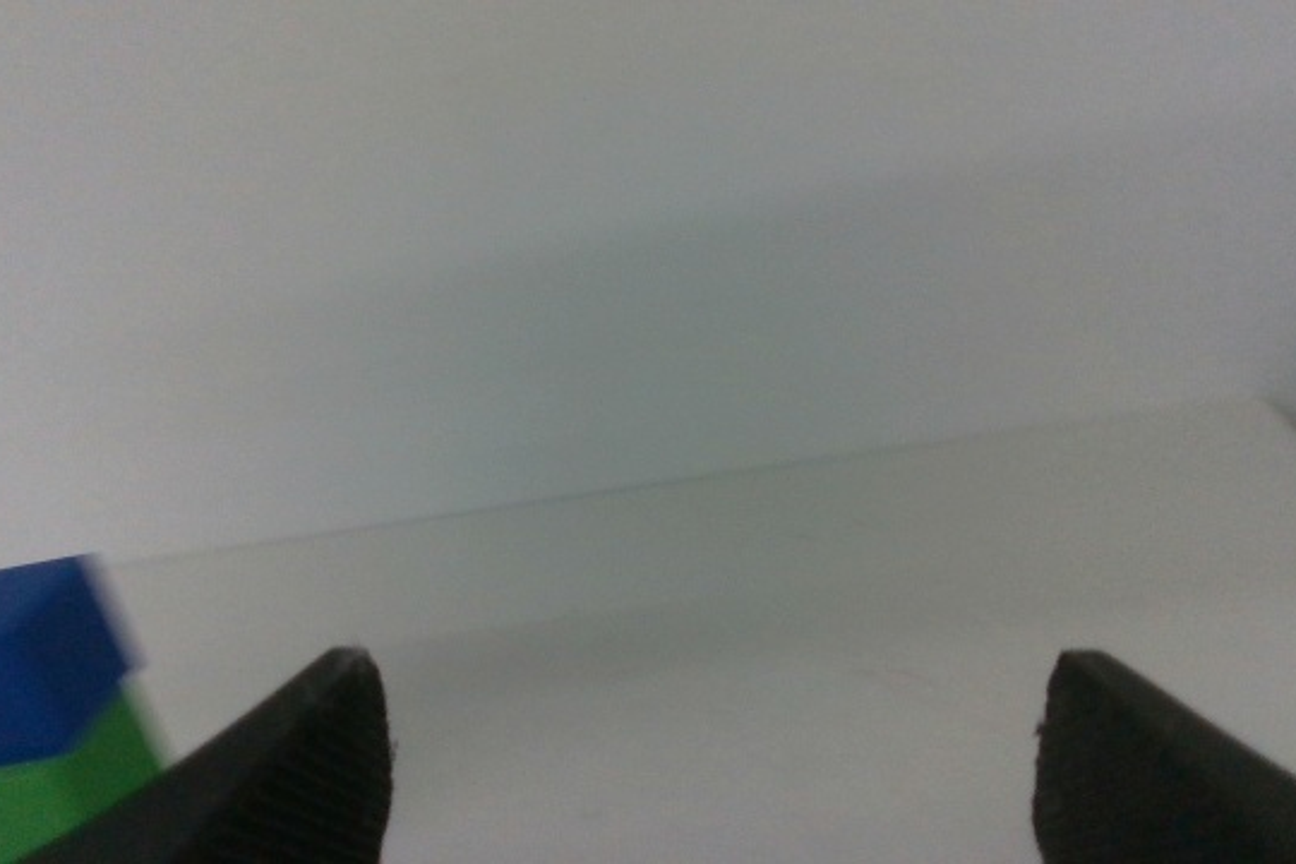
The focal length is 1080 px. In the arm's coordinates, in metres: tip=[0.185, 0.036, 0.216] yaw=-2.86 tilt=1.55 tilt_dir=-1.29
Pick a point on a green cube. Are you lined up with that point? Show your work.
Green cube: at (18, 805)
Going straight down, the gripper lands: below the picture
Offset right in the picture: about -0.259 m
Offset up in the picture: about 0.200 m
Picture right, in the arm's axes = (cos(yaw), sin(yaw)) = (cos(-2.86), sin(-2.86)) = (-0.961, -0.278)
Picture up, in the arm's axes = (-sin(yaw), cos(yaw)) = (0.278, -0.961)
Move = offset right * picture right + offset up * picture up = -0.259 * (-0.961, -0.278) + 0.200 * (0.278, -0.961) = (0.304, -0.120) m
Target = tip + move = (0.185, 0.036) + (0.304, -0.120) = (0.489, -0.084) m
Distance to move = sqrt(0.304^2 + (-0.120)^2) = 0.327 m
Lined up (within 0.02 m)? 0.327 >= 0.02, so no
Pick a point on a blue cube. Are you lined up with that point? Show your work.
Blue cube: at (13, 663)
Going straight down, the gripper lands: below the picture
Offset right in the picture: about -0.241 m
Offset up in the picture: about 0.206 m
Picture right, in the arm's axes = (cos(yaw), sin(yaw)) = (cos(-2.86), sin(-2.86)) = (-0.961, -0.278)
Picture up, in the arm's axes = (-sin(yaw), cos(yaw)) = (0.278, -0.961)
Move = offset right * picture right + offset up * picture up = -0.241 * (-0.961, -0.278) + 0.206 * (0.278, -0.961) = (0.289, -0.131) m
Target = tip + move = (0.185, 0.036) + (0.289, -0.131) = (0.474, -0.095) m
Distance to move = sqrt(0.289^2 + (-0.131)^2) = 0.317 m
Lined up (within 0.02 m)? 0.317 >= 0.02, so no
